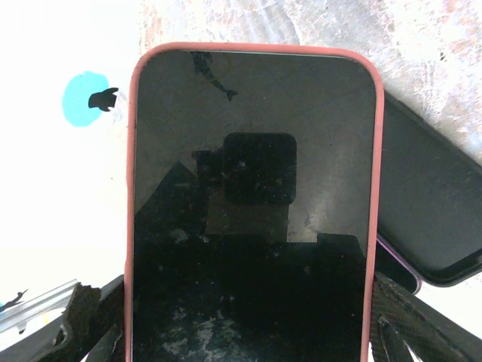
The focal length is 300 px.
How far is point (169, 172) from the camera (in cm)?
8.3
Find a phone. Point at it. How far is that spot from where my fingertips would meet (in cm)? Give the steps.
Where the fingertips would meet: pixel (250, 289), depth: about 9.5 cm
Phone: pixel (254, 139), depth: about 8.3 cm
Ahead = object depth - fingertip depth = 8.3 - 9.5 = -1.2 cm
Right of the fingertips: about 0.1 cm
Down from the fingertips: about -4.7 cm
Straight-line distance = sqrt(ahead^2 + right^2 + down^2) = sqrt((-1.2)^2 + 0.1^2 + (-4.7)^2) = 4.9 cm
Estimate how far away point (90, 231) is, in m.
0.575
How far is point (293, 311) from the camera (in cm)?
8.5
